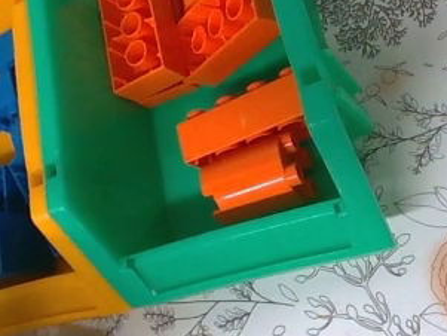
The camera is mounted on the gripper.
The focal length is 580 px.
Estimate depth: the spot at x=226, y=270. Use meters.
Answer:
0.24m.
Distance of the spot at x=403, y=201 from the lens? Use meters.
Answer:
0.25m.
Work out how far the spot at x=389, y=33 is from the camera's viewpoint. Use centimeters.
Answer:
26cm.
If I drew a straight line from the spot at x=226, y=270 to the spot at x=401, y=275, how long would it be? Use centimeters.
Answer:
7cm.
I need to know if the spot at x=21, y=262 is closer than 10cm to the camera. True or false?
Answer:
False.
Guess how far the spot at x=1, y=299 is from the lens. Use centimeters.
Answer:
28cm.
